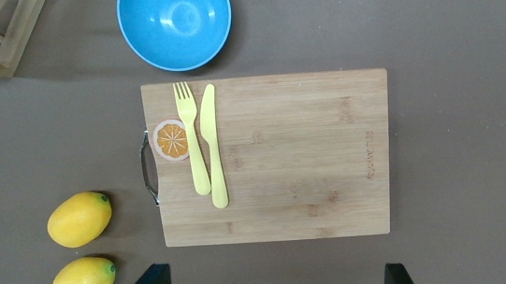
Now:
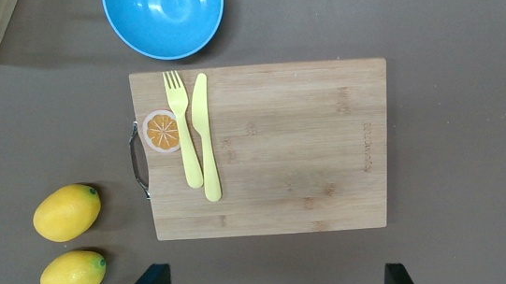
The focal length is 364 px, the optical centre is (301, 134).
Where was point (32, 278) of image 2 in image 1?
[45, 283]
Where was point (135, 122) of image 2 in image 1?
[145, 132]
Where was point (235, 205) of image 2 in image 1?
[241, 212]
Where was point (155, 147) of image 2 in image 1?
[165, 155]
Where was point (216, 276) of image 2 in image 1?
[223, 283]
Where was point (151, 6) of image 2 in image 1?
[162, 21]
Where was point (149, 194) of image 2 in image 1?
[158, 201]
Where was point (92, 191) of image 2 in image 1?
[103, 199]
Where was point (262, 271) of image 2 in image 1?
[268, 278]
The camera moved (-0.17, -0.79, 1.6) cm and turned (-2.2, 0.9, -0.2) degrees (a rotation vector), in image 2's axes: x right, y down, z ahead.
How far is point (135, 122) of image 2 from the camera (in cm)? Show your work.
Same point in image 1: (145, 132)
Lens distortion: small
Corrected for the turn = (145, 132) rotated by (2.2, -0.9, 0.2) degrees = (138, 117)
Shift in y = 117 - 122 = -5 px, too small to triangulate
Depth ~ 48.4 cm
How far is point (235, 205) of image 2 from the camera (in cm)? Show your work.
Same point in image 1: (241, 212)
Lens distortion: small
Corrected for the turn = (241, 212) rotated by (2.2, -0.9, 0.2) degrees = (235, 197)
Shift in y = 197 - 205 = -8 px, too small to triangulate
Depth ~ 50.3 cm
